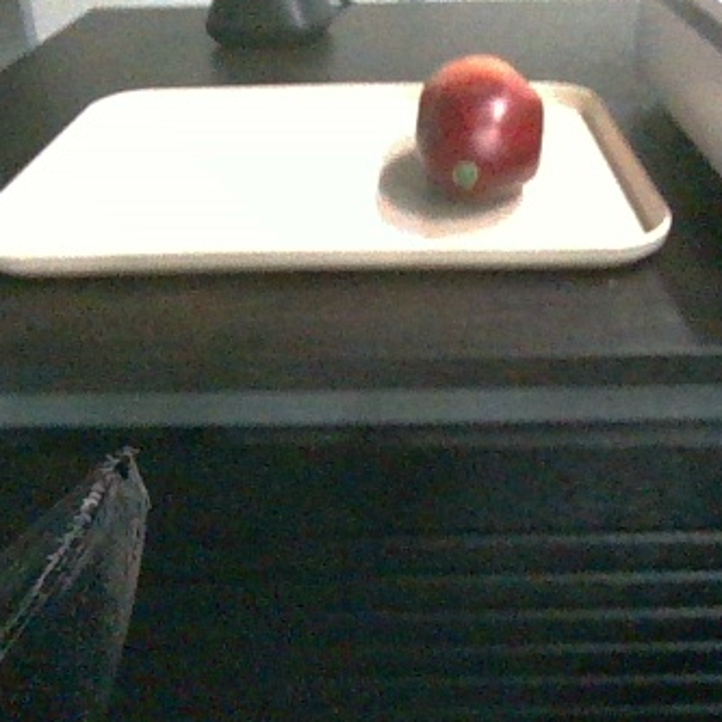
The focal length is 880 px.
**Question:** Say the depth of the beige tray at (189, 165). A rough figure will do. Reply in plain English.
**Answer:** Around 18 in.

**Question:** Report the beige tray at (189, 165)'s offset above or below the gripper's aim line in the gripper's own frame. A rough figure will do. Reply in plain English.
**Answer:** It's 4 in down in the gripper's frame.

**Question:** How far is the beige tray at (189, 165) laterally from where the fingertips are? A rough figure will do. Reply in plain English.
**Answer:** 5 in left.

